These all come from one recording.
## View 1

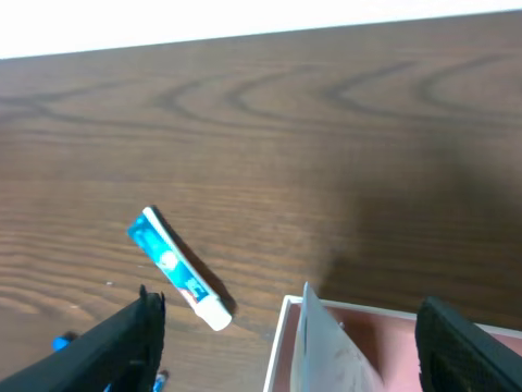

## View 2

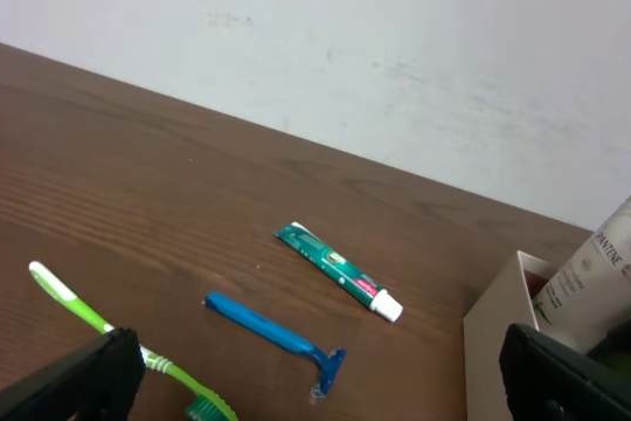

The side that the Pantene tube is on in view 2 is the right.
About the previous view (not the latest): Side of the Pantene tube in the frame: left.
